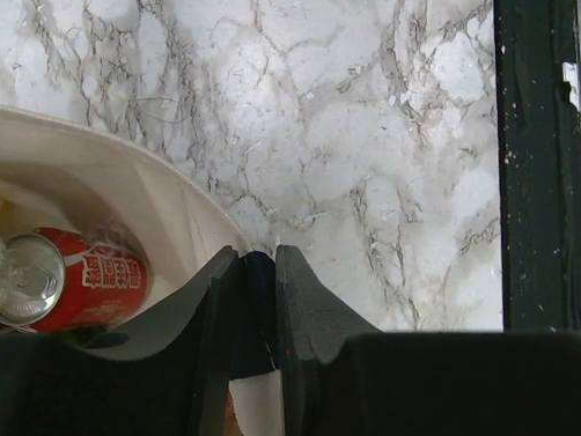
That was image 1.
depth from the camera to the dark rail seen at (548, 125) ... 36.3 cm
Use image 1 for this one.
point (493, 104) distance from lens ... 36.6 cm
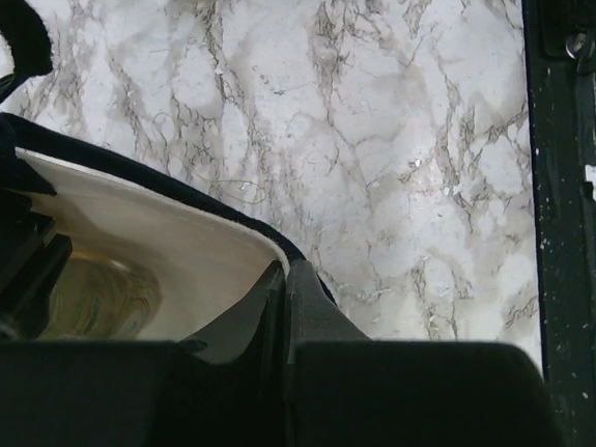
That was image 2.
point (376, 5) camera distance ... 41.5 cm
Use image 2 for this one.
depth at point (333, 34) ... 41.1 cm
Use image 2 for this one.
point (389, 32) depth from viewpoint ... 41.0 cm
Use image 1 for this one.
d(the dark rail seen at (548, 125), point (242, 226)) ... 25.9 cm
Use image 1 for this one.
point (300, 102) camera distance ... 37.6 cm
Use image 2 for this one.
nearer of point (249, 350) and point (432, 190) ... point (249, 350)
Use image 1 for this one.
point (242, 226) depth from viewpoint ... 37.3 cm
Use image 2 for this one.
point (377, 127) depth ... 39.5 cm
